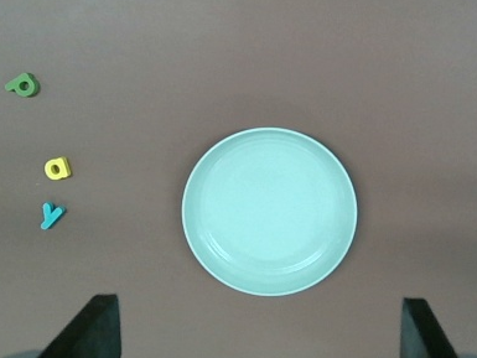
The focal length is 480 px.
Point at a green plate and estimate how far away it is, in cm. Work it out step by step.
Location: (269, 211)
Edges: (182, 212), (357, 212)
Span in pixels = 357 − 182 = 175 px
Real span ≈ 20.0 cm
Depth = focal length × real span ÷ span in pixels = 480 × 20.0 ÷ 175 = 54.9 cm
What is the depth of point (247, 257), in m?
0.572
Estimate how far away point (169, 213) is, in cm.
57.1
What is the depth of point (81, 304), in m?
0.591
